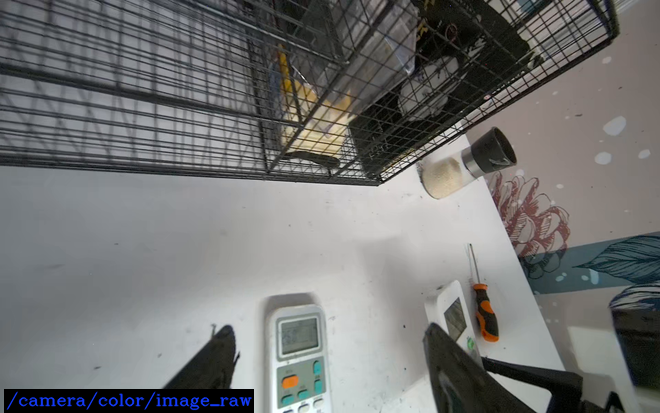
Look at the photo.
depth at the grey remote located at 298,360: 19.2 centimeters
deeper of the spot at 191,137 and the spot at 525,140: The spot at 525,140
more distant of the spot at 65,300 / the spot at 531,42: The spot at 531,42
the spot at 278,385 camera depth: 17.8 centimeters
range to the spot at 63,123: 17.5 centimeters
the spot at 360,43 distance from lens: 13.1 centimeters
